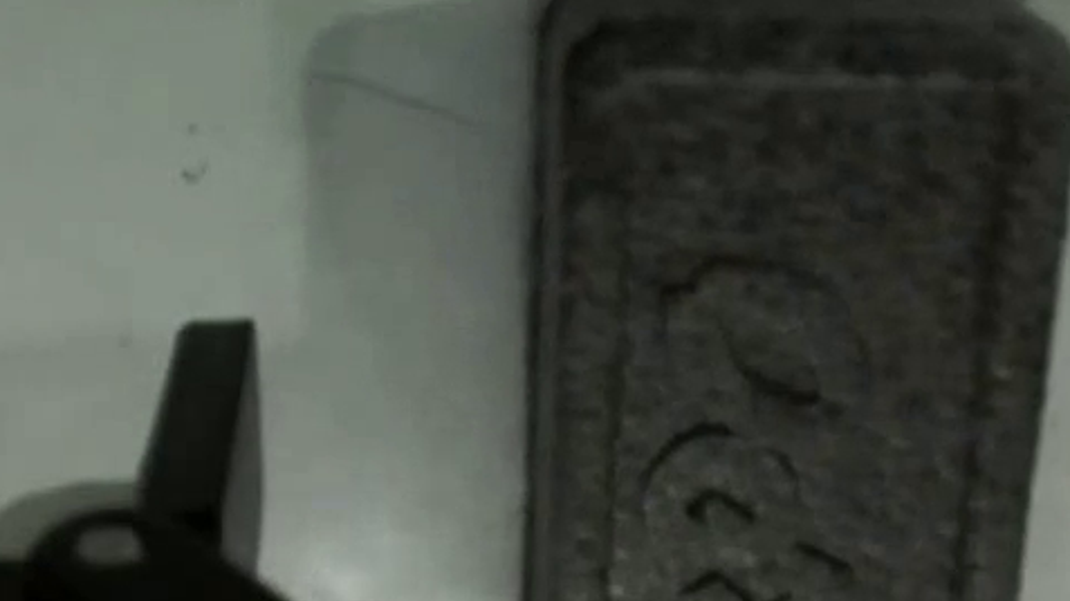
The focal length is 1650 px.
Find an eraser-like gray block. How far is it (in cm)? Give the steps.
Pixel: (804, 122)
Endpoints: (532, 358), (1043, 372)
Size in the image = √((1043 − 532)² + (372 − 358)²) = 511 px
Real size ≈ 5.3 cm
Distance from the camera = focal length × real size / size in the image = 1650 × 5.3 / 511 = 17.1 cm
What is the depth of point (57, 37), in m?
0.191
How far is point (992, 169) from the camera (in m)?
0.165
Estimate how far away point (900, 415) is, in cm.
17.3
